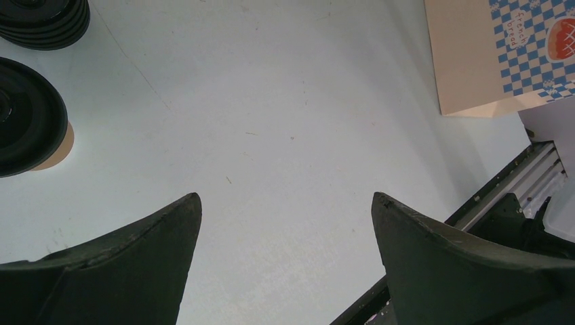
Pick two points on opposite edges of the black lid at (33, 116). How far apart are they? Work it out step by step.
True span ≈ 7.2 cm
Endpoints: (33, 70), (33, 167)
Apparent span = 167 - 70 = 97 px
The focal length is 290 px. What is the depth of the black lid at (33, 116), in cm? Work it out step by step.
Distance = focal length · true span / apparent span = 290 · 7.2 / 97 = 21.5 cm
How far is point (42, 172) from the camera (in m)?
0.288
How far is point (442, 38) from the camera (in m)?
0.522
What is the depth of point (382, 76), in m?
0.485
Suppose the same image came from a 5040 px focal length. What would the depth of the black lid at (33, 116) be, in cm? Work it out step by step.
Distance = focal length · true span / apparent span = 5040 · 7.2 / 97 = 374.1 cm
